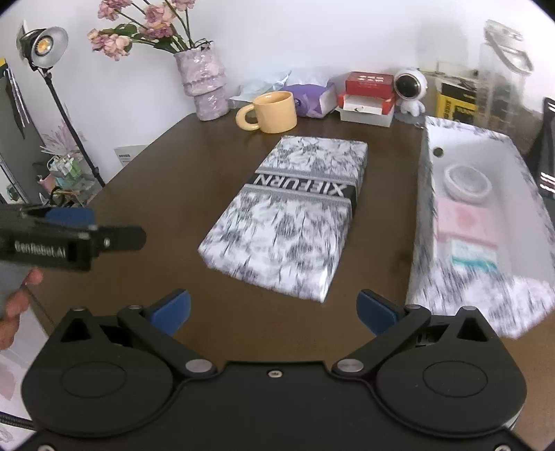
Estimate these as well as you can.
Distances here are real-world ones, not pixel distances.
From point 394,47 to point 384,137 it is two hundred thirty-seven millimetres.
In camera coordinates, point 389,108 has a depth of four hundred seventy-eight millimetres.
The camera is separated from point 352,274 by two hundred eighty-eight millimetres.
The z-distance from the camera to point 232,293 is two hundred ninety-nine millimetres.
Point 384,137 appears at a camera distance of four hundred eighty-three millimetres.
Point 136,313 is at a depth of seventy-seven millimetres.
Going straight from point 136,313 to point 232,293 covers two hundred twenty-six millimetres.
